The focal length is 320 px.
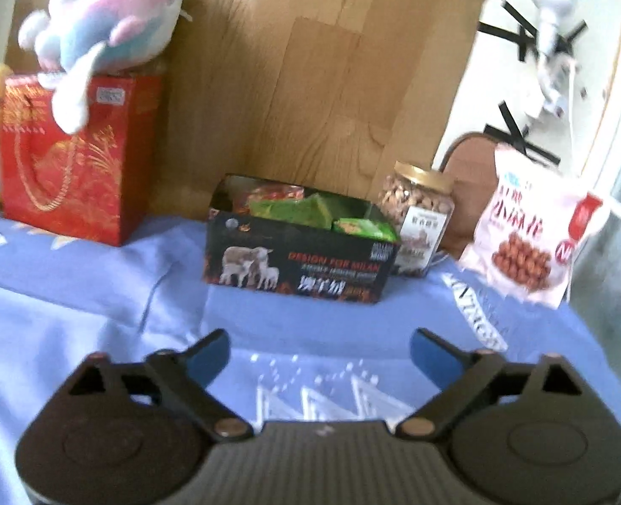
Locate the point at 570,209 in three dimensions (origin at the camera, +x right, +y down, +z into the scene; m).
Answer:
(0.428, -0.074, 0.388)

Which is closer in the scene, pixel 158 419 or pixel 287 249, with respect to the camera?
pixel 158 419

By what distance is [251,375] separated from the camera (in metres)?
0.239

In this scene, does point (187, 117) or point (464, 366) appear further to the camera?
point (187, 117)

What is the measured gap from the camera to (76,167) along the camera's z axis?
10.97 inches

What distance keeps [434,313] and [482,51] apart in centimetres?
41.9

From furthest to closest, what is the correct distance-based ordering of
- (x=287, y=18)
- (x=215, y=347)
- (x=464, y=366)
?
(x=287, y=18) > (x=215, y=347) > (x=464, y=366)

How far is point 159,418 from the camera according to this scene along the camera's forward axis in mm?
57

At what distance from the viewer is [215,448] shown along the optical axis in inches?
2.04

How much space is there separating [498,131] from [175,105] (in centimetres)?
51.9

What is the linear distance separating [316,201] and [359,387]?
0.222 metres

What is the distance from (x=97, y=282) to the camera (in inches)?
10.51

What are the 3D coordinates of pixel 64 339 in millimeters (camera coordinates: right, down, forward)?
(-211, 72, 201)

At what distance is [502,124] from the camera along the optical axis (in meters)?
0.446

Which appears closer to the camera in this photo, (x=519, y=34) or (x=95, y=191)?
(x=95, y=191)

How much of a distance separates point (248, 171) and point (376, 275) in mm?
243

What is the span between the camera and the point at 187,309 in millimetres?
279

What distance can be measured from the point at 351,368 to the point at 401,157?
33.8 centimetres

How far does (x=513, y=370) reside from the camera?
7.4cm

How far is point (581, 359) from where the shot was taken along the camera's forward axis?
33.2 centimetres

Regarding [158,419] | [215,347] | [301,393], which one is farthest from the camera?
[301,393]

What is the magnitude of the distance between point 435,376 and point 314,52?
15.99 inches

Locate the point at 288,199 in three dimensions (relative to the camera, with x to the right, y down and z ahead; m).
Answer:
(-0.026, -0.064, 0.377)
